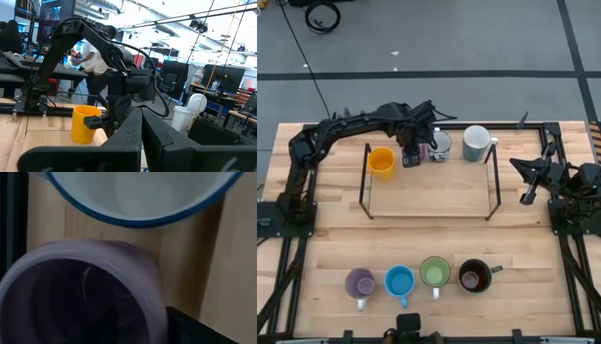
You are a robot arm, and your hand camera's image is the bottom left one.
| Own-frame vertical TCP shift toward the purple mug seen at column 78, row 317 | Down |
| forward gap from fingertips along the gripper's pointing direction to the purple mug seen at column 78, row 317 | 2.8cm |
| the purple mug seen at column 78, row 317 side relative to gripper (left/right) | Left |
